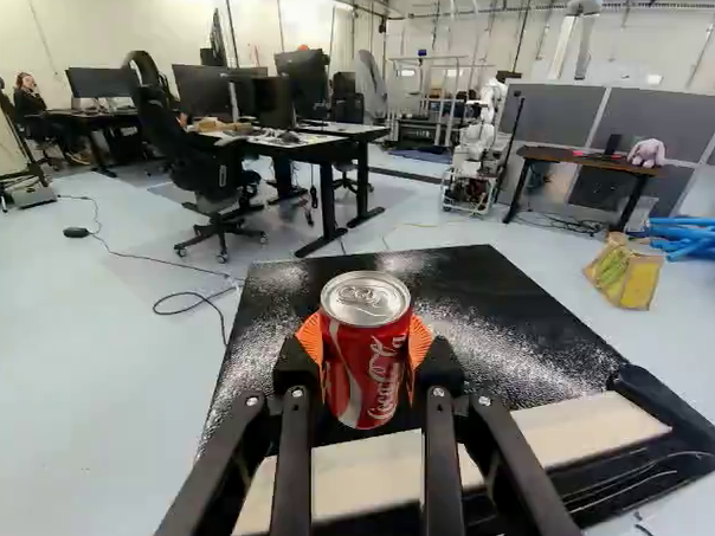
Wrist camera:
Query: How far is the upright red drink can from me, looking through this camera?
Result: 0.17m
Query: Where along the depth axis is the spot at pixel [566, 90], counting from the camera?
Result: 2.53m
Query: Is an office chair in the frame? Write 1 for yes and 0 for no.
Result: 1
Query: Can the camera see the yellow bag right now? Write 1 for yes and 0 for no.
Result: 1
